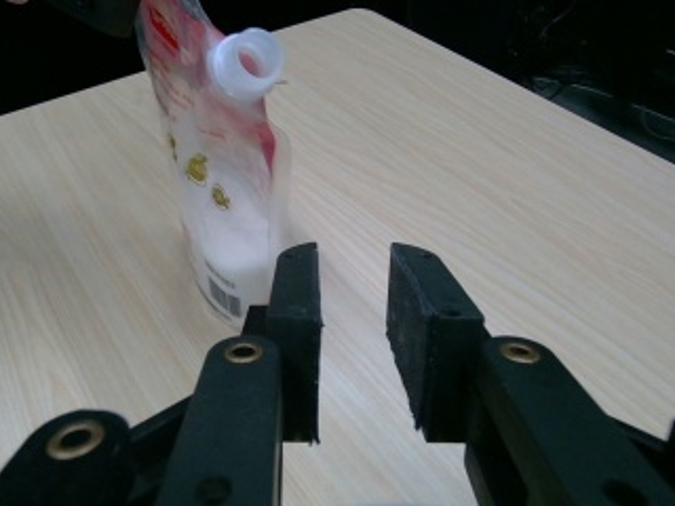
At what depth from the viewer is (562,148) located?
452mm

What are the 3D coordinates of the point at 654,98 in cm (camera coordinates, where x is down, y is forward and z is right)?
(-55.8, 169.9, 114.0)

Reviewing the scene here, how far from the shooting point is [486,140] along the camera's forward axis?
0.452 meters

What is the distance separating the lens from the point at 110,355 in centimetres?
27.7

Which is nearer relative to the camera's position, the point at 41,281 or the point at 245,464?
the point at 245,464

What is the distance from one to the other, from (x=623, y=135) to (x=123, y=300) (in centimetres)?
173.1

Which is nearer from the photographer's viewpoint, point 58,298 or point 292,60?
point 58,298

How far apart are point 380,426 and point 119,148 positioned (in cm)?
33.0

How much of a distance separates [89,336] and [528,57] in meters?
1.759

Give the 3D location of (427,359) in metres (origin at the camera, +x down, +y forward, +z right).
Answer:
(0.018, 0.078, 0.015)

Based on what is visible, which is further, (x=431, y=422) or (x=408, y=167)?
(x=408, y=167)

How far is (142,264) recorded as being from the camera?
0.324m

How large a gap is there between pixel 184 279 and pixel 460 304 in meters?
0.272

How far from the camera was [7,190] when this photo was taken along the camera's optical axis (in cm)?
36.1

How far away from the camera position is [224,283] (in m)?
0.244

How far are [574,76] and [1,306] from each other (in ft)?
6.381

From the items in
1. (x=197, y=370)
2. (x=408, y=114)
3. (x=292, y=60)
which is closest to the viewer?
(x=197, y=370)

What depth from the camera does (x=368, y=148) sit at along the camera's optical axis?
16.91 inches

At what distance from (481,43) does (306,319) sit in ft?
5.257

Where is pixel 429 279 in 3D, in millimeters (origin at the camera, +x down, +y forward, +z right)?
(5, 88, 17)

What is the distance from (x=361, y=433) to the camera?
0.260 metres

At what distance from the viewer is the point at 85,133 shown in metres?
0.417

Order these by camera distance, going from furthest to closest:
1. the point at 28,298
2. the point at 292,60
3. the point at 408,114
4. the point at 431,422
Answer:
1. the point at 292,60
2. the point at 408,114
3. the point at 28,298
4. the point at 431,422
